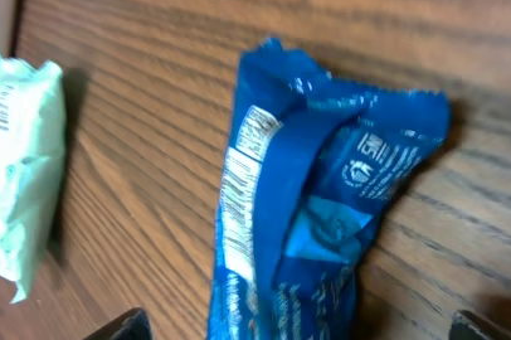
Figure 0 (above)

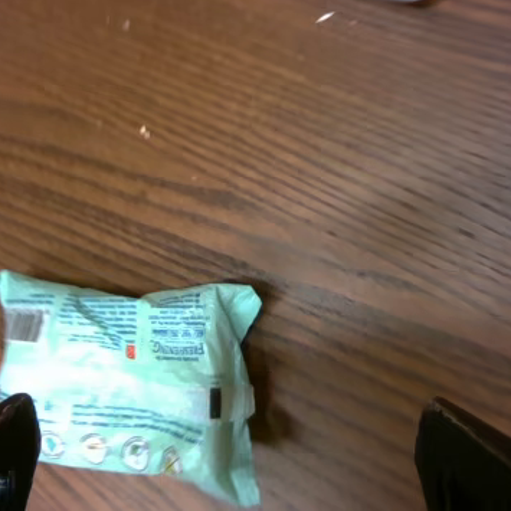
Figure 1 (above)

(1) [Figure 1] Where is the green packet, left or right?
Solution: left
